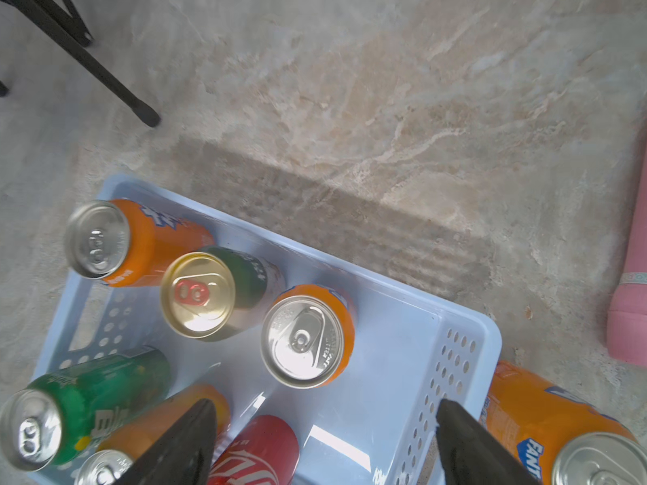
Would the gripper have to move left or right to meet the corner orange Fanta can at (x=573, y=445)?
=> Right
How far away from the viewer does the corner orange Fanta can at (x=573, y=445) sit? [mm]
=> 149 millimeters
Should the gripper go up or down in the onboard camera view so it's aimed squarely at the corner orange Fanta can at (x=573, y=445)?
=> Down
